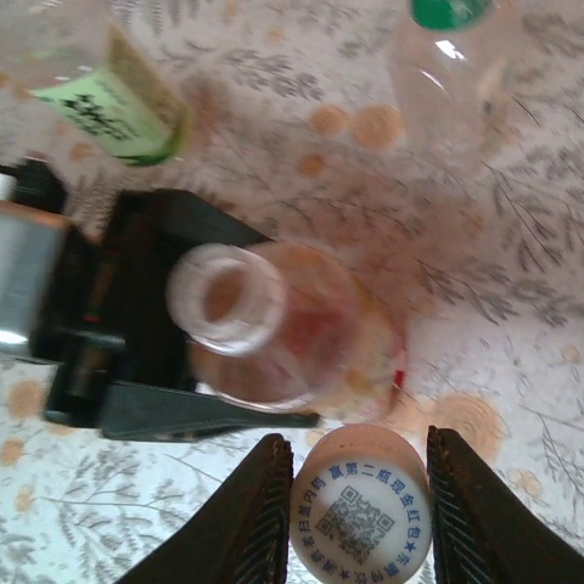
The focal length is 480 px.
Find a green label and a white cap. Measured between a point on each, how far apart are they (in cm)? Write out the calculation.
Green label: at (121, 102), depth ≈ 28.9 cm
White cap: at (361, 498), depth ≈ 9.1 cm
Gap across the image ≈ 21.3 cm
Depth gap = 28.9 - 9.1 = 19.8 cm
Straight-line distance = √(gap across the image² + depth gap²) = √(21.3² + 19.8²) = 29.1 cm
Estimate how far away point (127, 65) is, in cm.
28.3
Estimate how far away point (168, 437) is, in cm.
19.3
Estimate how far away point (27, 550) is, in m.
0.320
